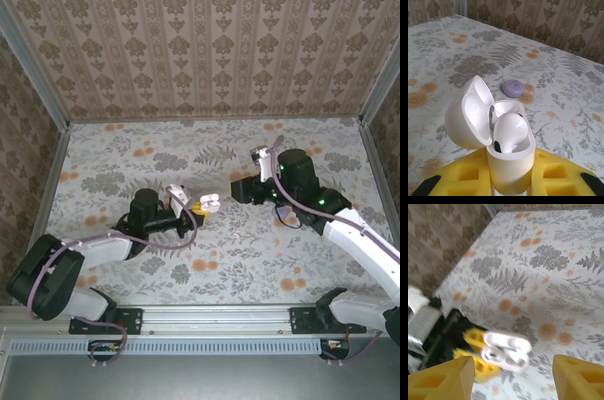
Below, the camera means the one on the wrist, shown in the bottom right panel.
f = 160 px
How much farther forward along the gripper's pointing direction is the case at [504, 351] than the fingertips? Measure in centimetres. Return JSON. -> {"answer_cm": 8.5}
